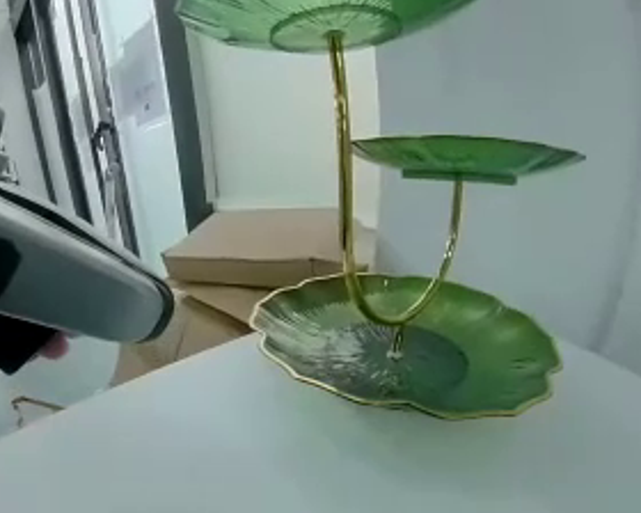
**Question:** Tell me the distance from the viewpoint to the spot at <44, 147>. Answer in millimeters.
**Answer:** approximately 2826 millimeters

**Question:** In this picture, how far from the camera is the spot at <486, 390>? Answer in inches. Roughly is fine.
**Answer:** approximately 12 inches

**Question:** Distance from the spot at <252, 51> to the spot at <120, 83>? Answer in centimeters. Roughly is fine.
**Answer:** approximately 95 centimeters

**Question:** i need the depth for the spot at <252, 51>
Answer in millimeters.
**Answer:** approximately 1146 millimeters

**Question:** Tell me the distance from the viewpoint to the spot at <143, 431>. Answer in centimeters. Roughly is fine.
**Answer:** approximately 21 centimeters

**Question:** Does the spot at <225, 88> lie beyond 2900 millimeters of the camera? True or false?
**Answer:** false

